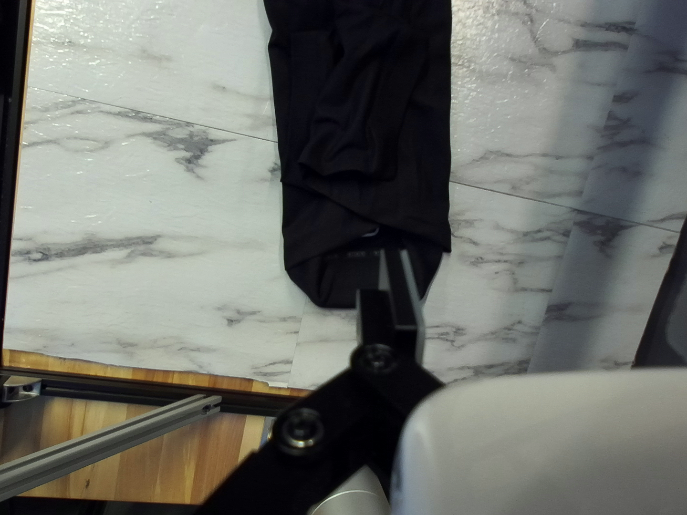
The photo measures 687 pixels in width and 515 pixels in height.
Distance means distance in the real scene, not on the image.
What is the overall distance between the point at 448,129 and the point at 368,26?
0.141 m

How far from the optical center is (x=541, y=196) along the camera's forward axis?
60.7 centimetres

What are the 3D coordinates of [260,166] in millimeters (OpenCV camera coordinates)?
(-88, -96, 531)

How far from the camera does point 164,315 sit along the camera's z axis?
1.794ft

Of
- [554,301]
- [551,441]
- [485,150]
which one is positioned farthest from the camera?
[554,301]

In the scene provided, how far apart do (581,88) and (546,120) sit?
5.5 centimetres

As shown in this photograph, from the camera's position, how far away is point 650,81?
0.600 meters

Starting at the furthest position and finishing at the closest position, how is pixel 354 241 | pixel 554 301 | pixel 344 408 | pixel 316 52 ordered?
pixel 554 301
pixel 354 241
pixel 316 52
pixel 344 408

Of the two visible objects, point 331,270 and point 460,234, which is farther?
point 460,234

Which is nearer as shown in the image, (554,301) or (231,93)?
(231,93)

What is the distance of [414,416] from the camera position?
0.078m

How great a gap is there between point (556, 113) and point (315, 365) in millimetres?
406

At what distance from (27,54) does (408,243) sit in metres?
0.418

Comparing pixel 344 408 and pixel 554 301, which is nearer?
pixel 344 408

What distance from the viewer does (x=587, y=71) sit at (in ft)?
1.910

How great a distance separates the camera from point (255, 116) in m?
0.519

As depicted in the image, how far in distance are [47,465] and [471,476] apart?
0.450 m

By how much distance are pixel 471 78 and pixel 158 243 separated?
1.258 ft

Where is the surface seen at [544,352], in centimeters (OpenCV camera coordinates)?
(26.2, 12.4, 66.0)

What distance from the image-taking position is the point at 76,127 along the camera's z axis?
1.595 feet

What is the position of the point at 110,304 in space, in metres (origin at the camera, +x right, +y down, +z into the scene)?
(-0.249, 0.051, 0.532)

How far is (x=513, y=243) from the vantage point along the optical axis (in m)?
0.613

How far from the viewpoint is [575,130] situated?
59.6 centimetres
